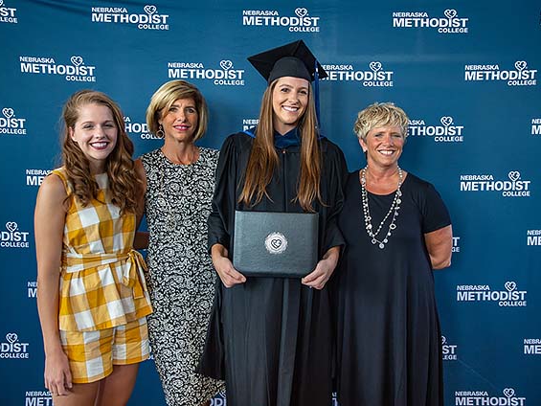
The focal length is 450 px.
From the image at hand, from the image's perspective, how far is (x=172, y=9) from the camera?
2.45 meters

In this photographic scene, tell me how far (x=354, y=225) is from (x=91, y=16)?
5.92 feet

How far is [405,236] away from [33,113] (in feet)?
6.76

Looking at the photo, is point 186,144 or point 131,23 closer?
point 186,144

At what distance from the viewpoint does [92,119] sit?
155 cm

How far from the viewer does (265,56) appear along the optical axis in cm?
188

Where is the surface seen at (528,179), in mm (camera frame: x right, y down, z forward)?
(1453, -132, 2556)

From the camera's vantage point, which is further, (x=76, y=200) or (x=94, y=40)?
(x=94, y=40)

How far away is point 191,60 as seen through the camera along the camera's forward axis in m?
2.48

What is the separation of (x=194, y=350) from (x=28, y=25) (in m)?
1.95

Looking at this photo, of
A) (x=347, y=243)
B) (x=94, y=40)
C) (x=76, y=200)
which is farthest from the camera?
(x=94, y=40)

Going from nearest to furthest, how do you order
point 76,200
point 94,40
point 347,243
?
point 76,200 → point 347,243 → point 94,40

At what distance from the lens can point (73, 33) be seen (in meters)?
2.43

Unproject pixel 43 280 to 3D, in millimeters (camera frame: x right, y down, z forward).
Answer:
(-772, 262, 1518)

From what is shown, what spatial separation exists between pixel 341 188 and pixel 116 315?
1.01 m

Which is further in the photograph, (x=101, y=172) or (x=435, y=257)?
(x=435, y=257)

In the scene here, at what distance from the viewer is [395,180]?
1951mm

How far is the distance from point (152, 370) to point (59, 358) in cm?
114

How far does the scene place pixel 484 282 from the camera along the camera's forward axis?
2600 millimetres

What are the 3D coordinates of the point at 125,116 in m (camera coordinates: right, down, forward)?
(-0.80, -0.48, 2.49)

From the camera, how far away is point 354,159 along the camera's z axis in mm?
2552

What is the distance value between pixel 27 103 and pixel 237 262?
1.64 meters

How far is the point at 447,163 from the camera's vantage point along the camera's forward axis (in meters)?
2.55
